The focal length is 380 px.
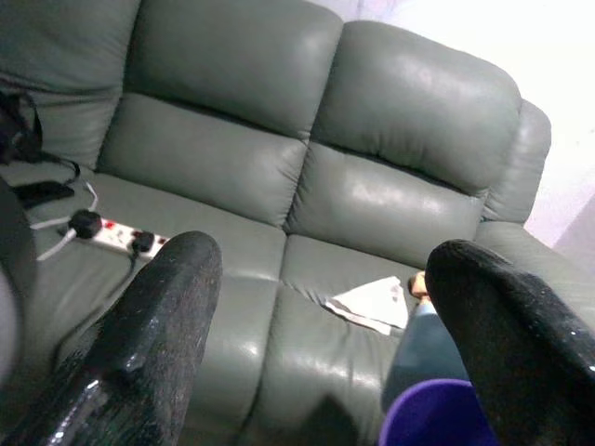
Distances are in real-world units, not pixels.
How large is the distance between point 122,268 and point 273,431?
391 millimetres

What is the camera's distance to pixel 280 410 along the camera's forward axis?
0.62m

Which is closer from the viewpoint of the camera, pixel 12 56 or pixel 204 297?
pixel 204 297

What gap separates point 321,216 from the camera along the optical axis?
102.6cm

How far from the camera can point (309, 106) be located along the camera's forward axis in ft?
3.34

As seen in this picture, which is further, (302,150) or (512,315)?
(302,150)

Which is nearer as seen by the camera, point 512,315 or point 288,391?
point 512,315

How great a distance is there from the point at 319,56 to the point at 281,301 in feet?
2.12

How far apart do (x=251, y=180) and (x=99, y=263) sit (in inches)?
17.30

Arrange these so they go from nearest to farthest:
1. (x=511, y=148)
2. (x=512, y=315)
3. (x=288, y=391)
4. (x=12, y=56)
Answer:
1. (x=512, y=315)
2. (x=288, y=391)
3. (x=12, y=56)
4. (x=511, y=148)

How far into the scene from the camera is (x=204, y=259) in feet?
0.28

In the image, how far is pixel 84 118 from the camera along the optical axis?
0.98m

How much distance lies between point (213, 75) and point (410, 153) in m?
0.56

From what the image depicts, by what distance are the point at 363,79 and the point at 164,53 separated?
1.709 feet

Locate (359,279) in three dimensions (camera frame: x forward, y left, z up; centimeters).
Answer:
(90.3, -13.5, -13.5)

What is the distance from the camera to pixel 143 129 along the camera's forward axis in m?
0.99

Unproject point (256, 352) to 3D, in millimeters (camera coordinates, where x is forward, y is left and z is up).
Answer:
(640, 79, -220)

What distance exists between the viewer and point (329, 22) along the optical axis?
1023mm

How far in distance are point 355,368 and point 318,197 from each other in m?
0.50

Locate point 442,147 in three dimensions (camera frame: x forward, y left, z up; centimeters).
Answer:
(102.4, -37.9, 20.4)

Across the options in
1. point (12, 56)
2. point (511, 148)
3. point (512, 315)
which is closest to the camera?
point (512, 315)

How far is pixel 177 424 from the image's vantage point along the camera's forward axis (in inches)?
2.87

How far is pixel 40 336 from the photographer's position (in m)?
0.57
